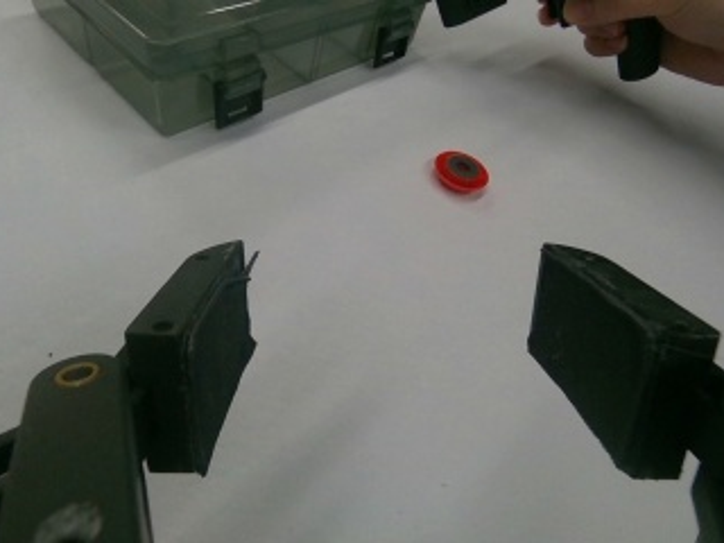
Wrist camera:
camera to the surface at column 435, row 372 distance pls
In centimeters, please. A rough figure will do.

19

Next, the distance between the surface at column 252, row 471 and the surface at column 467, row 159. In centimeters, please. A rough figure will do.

19

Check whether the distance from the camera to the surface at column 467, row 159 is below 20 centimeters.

no

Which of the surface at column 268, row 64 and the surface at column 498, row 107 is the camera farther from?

surface at column 498, row 107

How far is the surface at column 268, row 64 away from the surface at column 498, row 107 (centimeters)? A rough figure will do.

15

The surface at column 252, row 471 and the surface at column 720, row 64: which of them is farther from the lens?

surface at column 720, row 64

